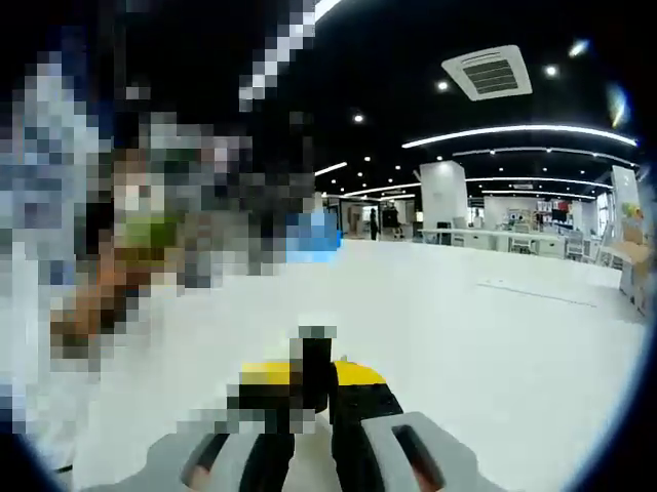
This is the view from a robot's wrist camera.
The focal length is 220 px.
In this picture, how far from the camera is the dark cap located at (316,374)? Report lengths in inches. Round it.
About 4 inches from the camera.
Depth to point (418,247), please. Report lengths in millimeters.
About 961 millimeters.
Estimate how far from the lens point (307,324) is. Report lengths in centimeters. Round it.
Looks like 27 centimeters.
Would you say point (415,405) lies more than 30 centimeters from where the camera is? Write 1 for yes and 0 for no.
0
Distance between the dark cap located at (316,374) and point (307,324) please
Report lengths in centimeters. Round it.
18 centimeters or so.
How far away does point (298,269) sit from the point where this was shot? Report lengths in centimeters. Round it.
61 centimeters.
